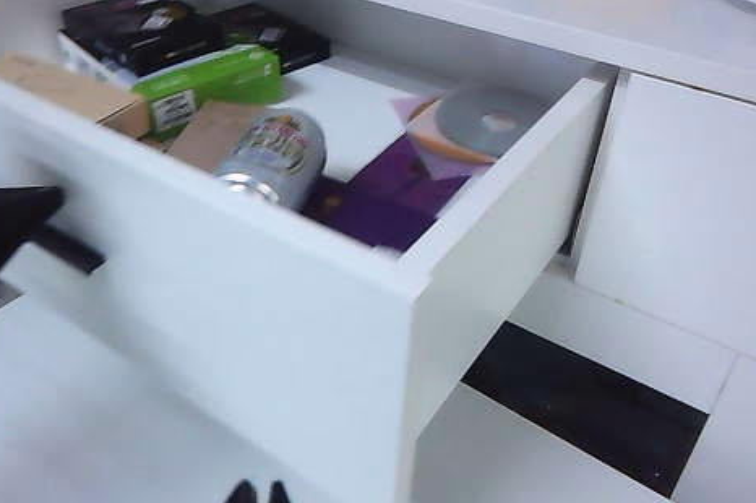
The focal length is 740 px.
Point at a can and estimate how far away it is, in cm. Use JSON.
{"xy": [274, 164], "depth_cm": 55.0}
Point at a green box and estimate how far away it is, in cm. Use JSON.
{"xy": [239, 75], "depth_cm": 67.6}
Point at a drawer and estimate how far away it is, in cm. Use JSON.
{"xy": [325, 344], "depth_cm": 37.5}
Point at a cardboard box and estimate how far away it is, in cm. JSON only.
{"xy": [119, 109], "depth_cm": 58.4}
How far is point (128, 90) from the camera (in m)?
0.620
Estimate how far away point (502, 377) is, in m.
0.707
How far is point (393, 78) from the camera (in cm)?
75.7
